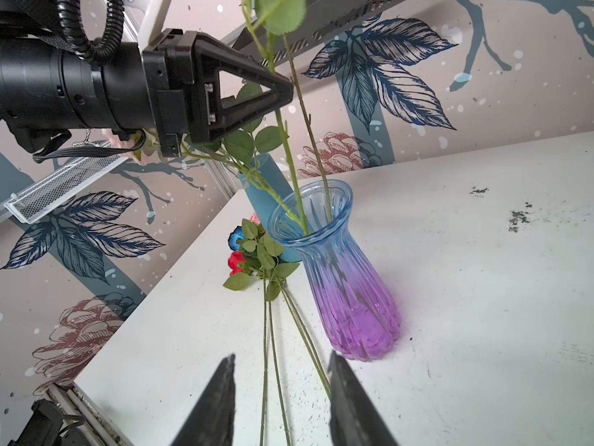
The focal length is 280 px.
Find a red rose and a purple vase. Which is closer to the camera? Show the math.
Red rose: pixel (236, 258), depth ≈ 63.5 cm
Purple vase: pixel (359, 313), depth ≈ 33.5 cm
Depths: 33.5 < 63.5
Answer: purple vase
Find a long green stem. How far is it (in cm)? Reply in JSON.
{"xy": [269, 303], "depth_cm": 53.1}
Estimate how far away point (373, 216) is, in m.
0.598
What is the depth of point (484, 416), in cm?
28.2
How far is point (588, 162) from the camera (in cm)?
45.0
